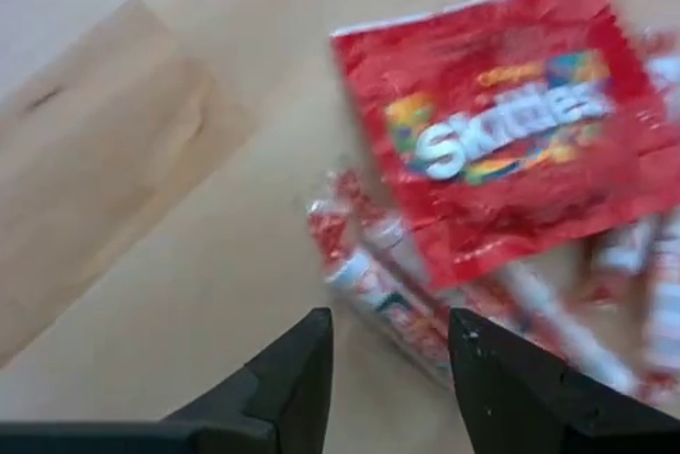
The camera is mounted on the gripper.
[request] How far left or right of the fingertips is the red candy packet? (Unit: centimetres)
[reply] right: 3.5 cm
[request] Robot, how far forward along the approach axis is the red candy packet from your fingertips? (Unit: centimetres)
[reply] 1.9 cm
